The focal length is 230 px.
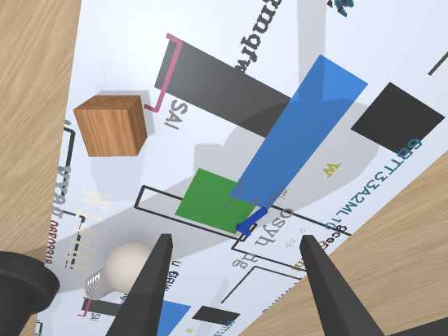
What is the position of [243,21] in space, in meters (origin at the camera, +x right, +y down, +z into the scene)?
(0.012, -0.086, 0.138)

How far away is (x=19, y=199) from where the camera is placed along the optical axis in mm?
204

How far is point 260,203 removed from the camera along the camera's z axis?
0.215 metres

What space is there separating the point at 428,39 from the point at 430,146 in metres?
0.085

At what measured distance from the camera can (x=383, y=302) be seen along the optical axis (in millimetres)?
326

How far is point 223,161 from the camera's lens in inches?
7.46

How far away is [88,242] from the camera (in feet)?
0.767

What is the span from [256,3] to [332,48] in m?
0.055

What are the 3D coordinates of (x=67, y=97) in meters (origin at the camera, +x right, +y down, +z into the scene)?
(-0.108, -0.048, 0.159)

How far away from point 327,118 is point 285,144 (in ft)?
0.115

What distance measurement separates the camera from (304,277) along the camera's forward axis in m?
0.287

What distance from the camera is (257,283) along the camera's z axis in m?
0.285

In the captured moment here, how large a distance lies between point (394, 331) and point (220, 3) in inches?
20.13

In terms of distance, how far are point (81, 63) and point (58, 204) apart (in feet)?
0.421

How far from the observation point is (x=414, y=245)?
262mm

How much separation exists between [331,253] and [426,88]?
0.181m

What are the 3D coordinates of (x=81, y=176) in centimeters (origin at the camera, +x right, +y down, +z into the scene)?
(-11.8, 0.7, 19.1)

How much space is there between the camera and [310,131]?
178 millimetres
